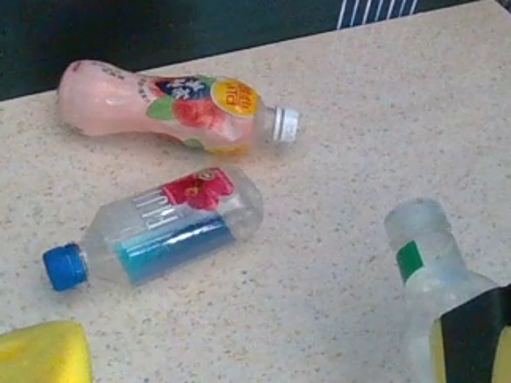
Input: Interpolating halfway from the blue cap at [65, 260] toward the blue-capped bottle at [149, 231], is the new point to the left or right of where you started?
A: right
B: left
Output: A
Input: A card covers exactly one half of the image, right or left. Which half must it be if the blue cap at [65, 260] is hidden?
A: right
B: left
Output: B
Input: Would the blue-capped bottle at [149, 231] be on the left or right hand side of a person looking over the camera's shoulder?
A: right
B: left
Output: B
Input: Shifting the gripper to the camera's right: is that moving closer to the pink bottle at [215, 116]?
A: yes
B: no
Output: B
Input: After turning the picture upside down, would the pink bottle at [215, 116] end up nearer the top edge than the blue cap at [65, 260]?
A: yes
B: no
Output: B
